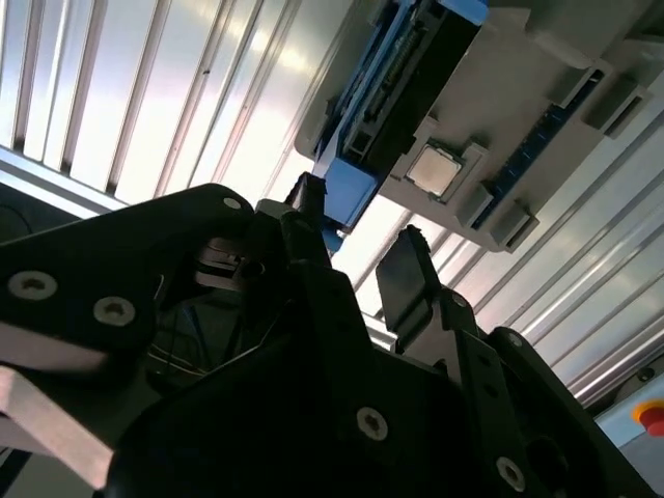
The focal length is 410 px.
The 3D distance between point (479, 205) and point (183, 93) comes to 24.6 centimetres.
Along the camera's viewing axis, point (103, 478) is 6.1 centimetres out.
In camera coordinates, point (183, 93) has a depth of 31.6 centimetres.
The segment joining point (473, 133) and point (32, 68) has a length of 34.2 centimetres.
